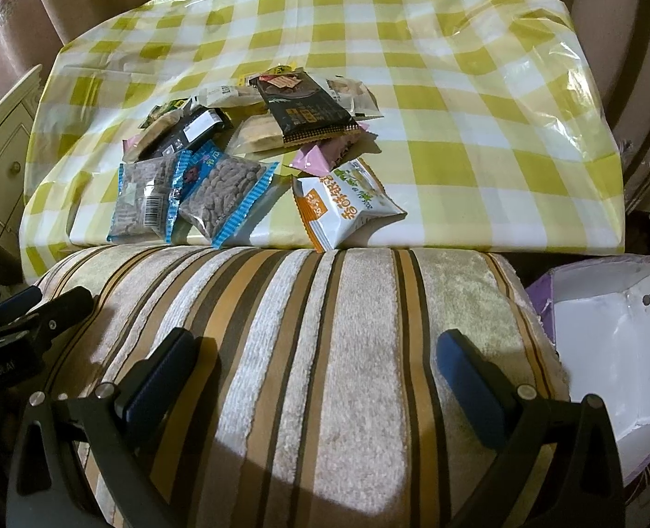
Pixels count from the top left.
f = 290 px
**how far away is the white-and-orange packet @ <348, 202> from the camera in this shot
(in mm) Tell me briefly.**
The camera depth at the white-and-orange packet @ <348, 202> is 189 mm.

**I want the one farther from the camera, the black packet @ <302, 110> or pixel <326, 448>. Answer in a sentence.**
Seen from the camera, of the black packet @ <302, 110> and pixel <326, 448> the further one is the black packet @ <302, 110>.

**Say whether pixel <137, 318> sits closer to the lens than pixel <368, 193> does. Write 1 for yes and 0 for no.**
1

**Which one is more distant from the lens: pixel <174, 435> or pixel <421, 323>? Answer in a sentence.**
Of pixel <174, 435> and pixel <421, 323>, the camera is farther from pixel <421, 323>.

**How far does the camera sit from pixel <120, 124>, in mm? Tell me briefly.**
The camera sees pixel <120, 124> at a depth of 337 mm.

**How far is the black packet @ <302, 110> from the white-and-orange packet @ <348, 202>, in mm? Answer in a sentence.**
Measured in 3D, the distance from the black packet @ <302, 110> to the white-and-orange packet @ <348, 202> is 106 mm.

**What's the camera depth reading for pixel <317, 427>, in mm? Tell me briefly.**
The distance from the camera to pixel <317, 427> is 86 mm.

**Q: distance between pixel <120, 124> and pixel <368, 193>, in mm? Tell me briefly.**
Going straight from pixel <120, 124> to pixel <368, 193> covers 429 mm.

